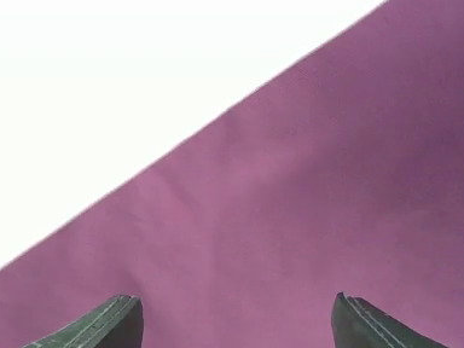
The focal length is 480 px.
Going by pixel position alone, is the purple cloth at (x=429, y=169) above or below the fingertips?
above

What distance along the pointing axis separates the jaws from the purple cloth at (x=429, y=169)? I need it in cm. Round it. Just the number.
5

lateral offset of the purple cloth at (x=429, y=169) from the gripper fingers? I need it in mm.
right: 72

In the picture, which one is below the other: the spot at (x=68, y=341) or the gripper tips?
the spot at (x=68, y=341)

